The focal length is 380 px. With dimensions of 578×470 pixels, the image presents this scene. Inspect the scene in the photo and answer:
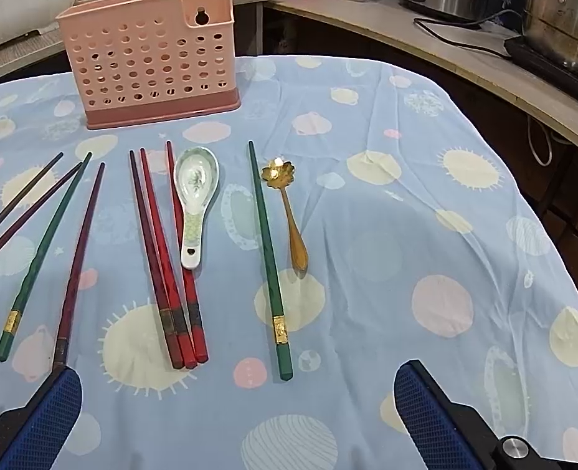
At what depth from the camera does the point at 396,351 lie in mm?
225

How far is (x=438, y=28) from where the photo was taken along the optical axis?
0.744 m

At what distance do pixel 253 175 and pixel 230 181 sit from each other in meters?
0.021

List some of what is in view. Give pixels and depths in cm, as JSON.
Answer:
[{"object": "counter", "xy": [456, 36], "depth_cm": 72.3}, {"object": "white ceramic spoon", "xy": [197, 198], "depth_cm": 30.7}, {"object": "gold flower spoon", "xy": [291, 217], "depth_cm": 30.1}]

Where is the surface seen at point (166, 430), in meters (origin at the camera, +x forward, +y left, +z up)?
(0.181, 0.064, -0.105)

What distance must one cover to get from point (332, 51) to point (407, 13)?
228mm

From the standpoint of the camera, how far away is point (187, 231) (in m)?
0.273

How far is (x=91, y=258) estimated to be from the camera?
26.4 centimetres

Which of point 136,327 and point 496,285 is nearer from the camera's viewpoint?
point 136,327

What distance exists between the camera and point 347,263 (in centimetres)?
27.1

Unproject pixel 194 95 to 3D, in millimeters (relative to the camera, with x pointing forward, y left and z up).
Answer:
(405, 102, 158)

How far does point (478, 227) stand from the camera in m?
0.299

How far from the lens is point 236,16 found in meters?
0.810

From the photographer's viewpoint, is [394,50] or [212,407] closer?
[212,407]

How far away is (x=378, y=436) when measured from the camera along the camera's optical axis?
185 mm

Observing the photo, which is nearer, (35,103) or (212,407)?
(212,407)

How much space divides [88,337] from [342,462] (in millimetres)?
172

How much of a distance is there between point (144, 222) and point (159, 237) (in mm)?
23
